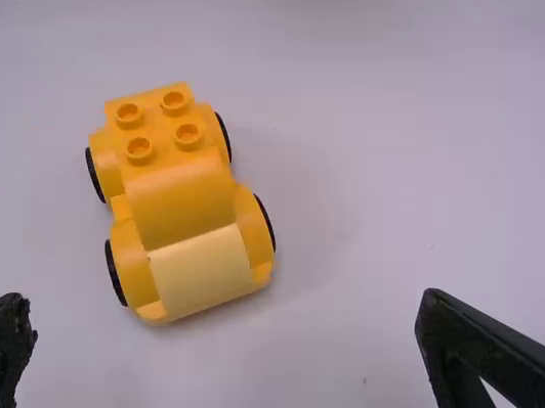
- Looking at the pale yellow block at (202, 272), how wide is it?
Options: 3.2 centimeters | 6.5 centimeters | 1.6 centimeters | 13.2 centimeters
- 3.2 centimeters
- please estimate depth for the paler yellow block at (191, 246)
Options: 9.6 centimeters | 13.5 centimeters | 19.0 centimeters | 26.7 centimeters
- 13.5 centimeters
- Depth of the pale yellow block at (202, 272) from the viewer?
Options: 13.6 centimeters | 6.9 centimeters | 9.7 centimeters | 4.9 centimeters
- 13.6 centimeters
